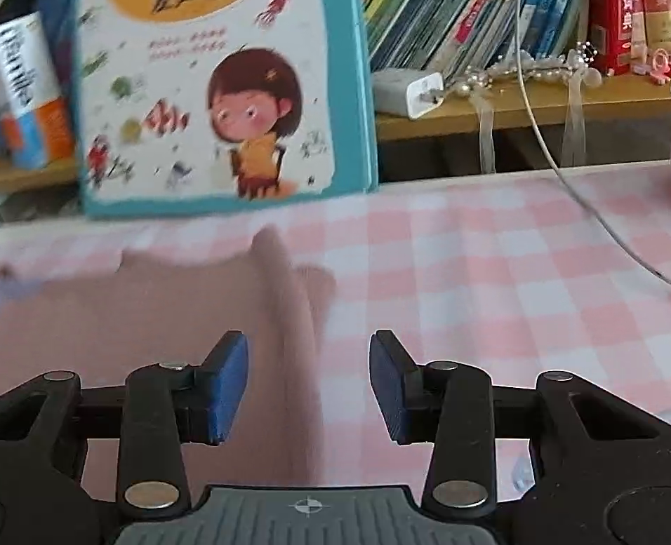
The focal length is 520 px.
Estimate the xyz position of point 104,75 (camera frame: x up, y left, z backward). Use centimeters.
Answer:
(15.8, 18.7, -37.5)

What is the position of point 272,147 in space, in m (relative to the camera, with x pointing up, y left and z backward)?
(0.087, 0.044, -0.359)

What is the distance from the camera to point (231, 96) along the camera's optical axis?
35.6 cm

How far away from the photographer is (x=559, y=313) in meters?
0.238

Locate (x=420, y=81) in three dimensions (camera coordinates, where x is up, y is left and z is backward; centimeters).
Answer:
(13.9, -6.4, -36.5)

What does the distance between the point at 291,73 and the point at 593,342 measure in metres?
0.258

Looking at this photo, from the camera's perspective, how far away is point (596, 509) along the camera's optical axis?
53 mm

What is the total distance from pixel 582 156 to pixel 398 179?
0.148m

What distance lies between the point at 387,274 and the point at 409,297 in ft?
0.082

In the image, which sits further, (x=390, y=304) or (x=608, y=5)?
(x=608, y=5)

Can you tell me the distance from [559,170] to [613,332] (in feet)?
0.555

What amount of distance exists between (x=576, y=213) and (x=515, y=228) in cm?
4.4

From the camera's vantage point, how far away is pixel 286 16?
33.3 cm

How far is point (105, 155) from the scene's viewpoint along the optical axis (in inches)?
15.44

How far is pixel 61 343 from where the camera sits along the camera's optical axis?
23.9cm

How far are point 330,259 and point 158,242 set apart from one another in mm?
135

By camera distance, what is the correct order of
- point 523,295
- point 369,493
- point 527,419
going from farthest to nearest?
point 523,295 → point 527,419 → point 369,493

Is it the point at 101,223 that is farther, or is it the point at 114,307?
the point at 101,223

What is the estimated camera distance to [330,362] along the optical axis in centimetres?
24.1

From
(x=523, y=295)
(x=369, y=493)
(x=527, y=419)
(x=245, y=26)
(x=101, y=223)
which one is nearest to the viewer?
(x=369, y=493)

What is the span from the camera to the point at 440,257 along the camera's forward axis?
0.964 feet

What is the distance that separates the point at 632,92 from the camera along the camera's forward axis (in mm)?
354

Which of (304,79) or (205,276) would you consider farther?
(304,79)
